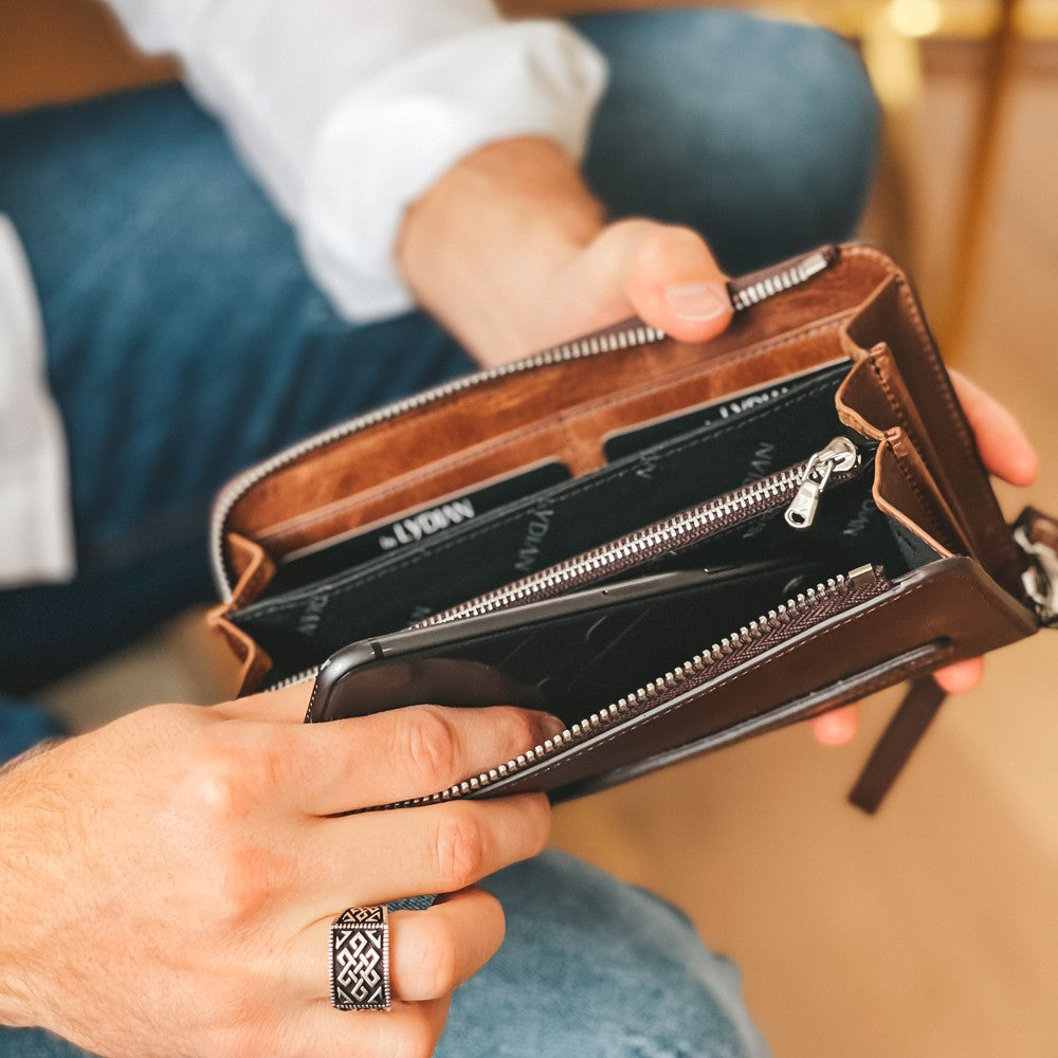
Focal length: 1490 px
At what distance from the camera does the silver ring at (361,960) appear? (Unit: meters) Around 0.340 metres.
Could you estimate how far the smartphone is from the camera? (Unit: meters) 0.355 metres or so.
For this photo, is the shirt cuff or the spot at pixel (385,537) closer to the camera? The spot at pixel (385,537), by the look of it.
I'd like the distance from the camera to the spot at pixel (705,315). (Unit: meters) The spot at pixel (705,315) sits about 0.386 metres away.
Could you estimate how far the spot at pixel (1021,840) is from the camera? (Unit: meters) 0.570 metres.
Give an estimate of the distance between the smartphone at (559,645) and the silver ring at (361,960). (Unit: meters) roughly 0.085 metres
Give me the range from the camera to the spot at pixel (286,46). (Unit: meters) Roughly 0.573 metres from the viewpoint.
